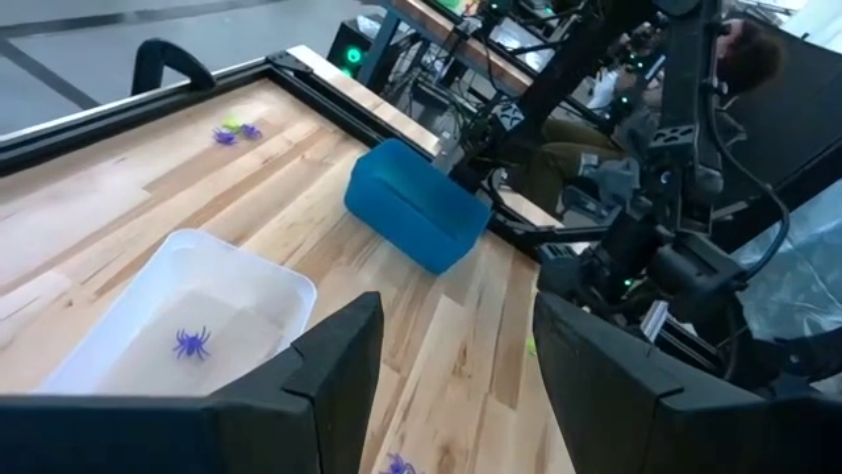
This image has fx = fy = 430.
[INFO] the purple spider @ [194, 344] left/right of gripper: Left
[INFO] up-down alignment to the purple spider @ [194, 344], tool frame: Down 5.8 inches
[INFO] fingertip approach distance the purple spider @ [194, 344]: 8.1 inches
